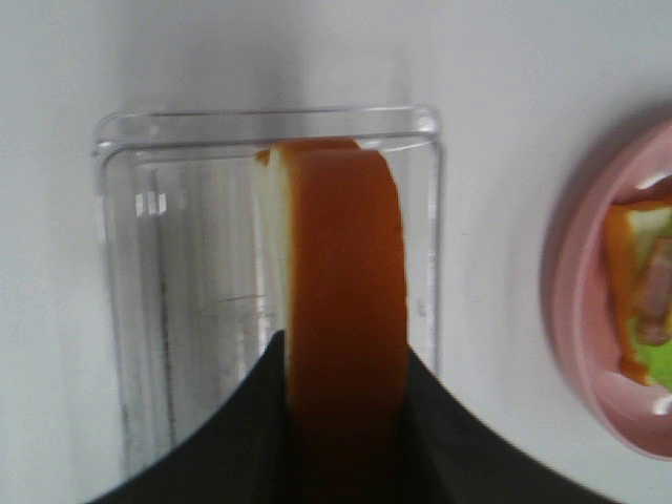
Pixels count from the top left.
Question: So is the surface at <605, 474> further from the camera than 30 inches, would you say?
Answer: nope

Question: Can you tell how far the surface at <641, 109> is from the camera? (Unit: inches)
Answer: The surface at <641, 109> sits about 11.9 inches away.

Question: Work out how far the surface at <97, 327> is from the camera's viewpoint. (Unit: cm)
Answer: It's 23.4 centimeters away.

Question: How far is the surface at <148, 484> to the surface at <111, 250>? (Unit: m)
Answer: Roughly 0.185 meters in a straight line.

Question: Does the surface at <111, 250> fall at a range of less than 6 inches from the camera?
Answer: nope

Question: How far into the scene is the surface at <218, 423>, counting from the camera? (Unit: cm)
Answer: I'd estimate 7.9 centimeters.

